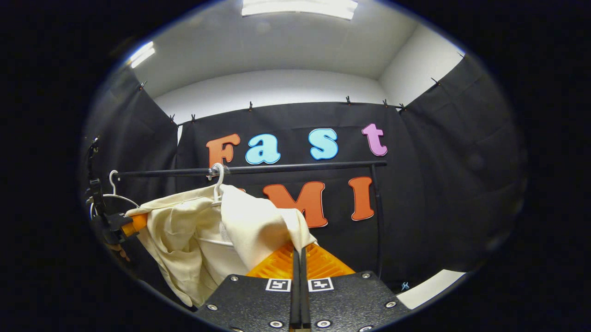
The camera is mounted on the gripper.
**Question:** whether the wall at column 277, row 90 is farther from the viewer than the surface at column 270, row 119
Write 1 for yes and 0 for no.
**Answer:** 1

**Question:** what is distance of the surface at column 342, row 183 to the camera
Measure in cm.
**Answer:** 90.0 centimetres

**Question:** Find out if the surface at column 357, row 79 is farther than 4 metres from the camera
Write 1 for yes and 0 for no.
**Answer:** 0

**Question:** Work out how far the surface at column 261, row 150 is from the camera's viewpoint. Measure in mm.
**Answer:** 994 millimetres

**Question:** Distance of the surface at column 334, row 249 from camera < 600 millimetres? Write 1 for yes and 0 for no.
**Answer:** 0

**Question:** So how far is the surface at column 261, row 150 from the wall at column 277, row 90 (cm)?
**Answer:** 128.8 centimetres

